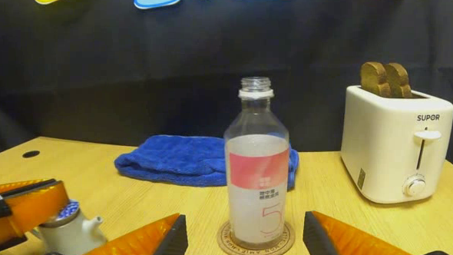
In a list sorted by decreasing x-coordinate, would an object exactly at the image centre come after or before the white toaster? After
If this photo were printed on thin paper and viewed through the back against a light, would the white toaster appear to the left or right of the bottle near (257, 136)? Left
